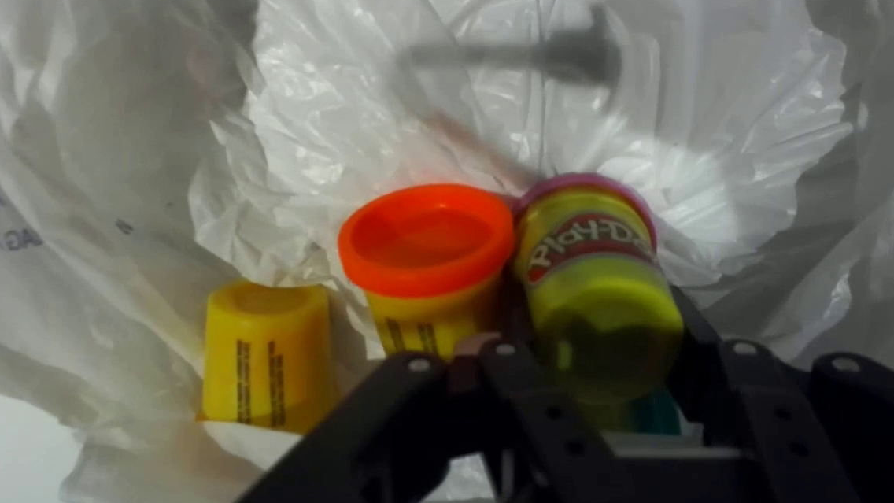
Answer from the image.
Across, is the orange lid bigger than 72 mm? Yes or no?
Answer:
No.
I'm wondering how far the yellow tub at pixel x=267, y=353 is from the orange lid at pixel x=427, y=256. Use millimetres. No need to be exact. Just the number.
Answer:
62
